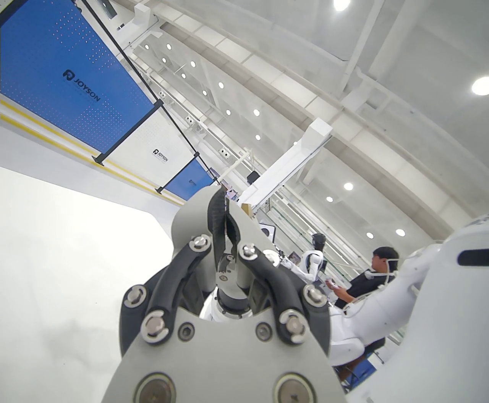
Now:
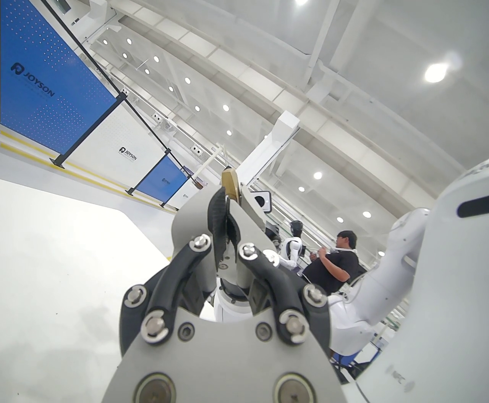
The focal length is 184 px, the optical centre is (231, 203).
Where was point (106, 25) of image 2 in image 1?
[148, 31]
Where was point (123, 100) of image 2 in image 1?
[160, 106]
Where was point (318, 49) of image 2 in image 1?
[356, 56]
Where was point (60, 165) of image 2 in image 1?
[100, 162]
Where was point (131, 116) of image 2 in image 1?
[165, 119]
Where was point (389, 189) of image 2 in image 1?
[427, 208]
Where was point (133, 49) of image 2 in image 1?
[172, 54]
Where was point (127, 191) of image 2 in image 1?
[157, 190]
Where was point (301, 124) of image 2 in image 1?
[333, 132]
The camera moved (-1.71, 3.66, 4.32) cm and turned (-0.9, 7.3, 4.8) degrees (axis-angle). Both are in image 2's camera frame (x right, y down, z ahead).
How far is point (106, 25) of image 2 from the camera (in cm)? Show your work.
Match in image 1: (148, 31)
Lens distortion: too large to triangulate
Estimated depth: about 662.1 cm
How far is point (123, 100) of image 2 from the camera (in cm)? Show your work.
Match in image 1: (160, 106)
Lens distortion: small
Without the rotation = (160, 106) rotated by (0.9, -7.3, -4.8) degrees = (122, 104)
Disparity in y = 104 - 100 = 4 px, too small to triangulate
Estimated depth: about 211.8 cm
